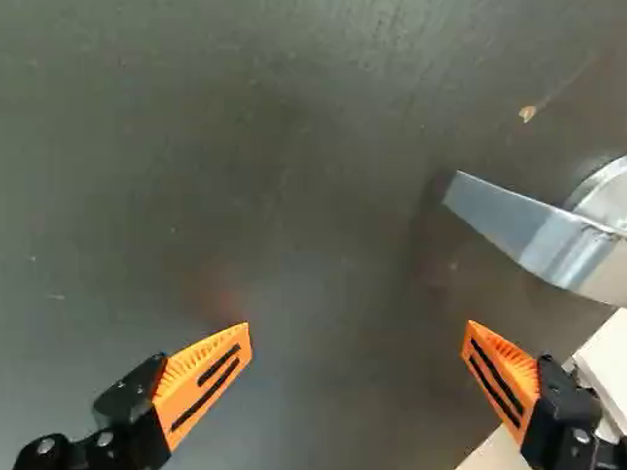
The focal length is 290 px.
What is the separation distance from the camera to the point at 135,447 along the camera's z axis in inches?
3.98

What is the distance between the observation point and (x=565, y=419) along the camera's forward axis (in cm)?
9.0

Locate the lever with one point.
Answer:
(569,252)

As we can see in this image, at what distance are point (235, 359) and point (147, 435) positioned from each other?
7.5 cm

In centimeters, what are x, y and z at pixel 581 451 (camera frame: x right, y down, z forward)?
(9.0, 7.3, 7.9)

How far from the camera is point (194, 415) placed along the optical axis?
0.439 ft

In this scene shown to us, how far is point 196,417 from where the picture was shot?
136 mm

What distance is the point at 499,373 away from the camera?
4.84 inches

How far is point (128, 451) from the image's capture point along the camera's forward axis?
0.321 feet

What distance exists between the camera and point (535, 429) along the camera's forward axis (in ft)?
0.317

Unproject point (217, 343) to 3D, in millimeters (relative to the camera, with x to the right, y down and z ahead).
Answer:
(-51, 59, 158)

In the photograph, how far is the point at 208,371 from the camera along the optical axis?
0.483 feet
